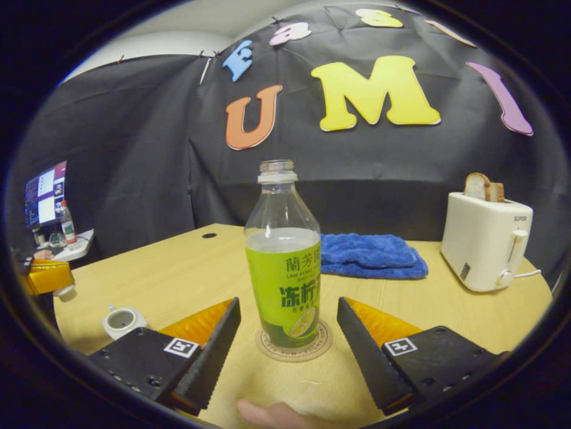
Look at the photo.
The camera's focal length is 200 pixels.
The surface at (x=192, y=322) is how far from the camera? Answer: Roughly 9.5 cm
The surface at (x=404, y=333) is how far from the camera? Answer: Roughly 7.2 cm
The surface at (x=178, y=176) is how far from the camera? Answer: Roughly 101.2 cm
The surface at (x=270, y=336) is how far from the camera? Answer: Roughly 15.8 cm
The surface at (x=376, y=353) is how far from the camera? Answer: Roughly 6.0 cm
The surface at (x=290, y=216) is how far from the camera? Answer: Roughly 14.0 cm
i need the depth for the surface at (x=274, y=152) Answer: Roughly 65.5 cm
I'm wondering how far the surface at (x=376, y=353) is from the surface at (x=192, y=322). Answer: Roughly 11.1 cm
